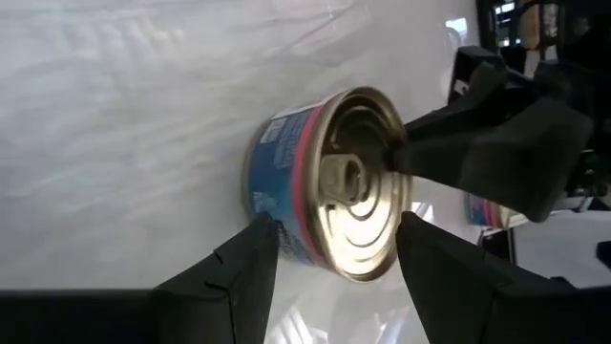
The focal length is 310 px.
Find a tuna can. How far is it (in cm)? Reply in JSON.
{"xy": [319, 181], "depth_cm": 11.3}
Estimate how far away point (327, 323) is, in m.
0.18
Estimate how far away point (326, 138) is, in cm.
12.2
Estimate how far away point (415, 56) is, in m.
0.29
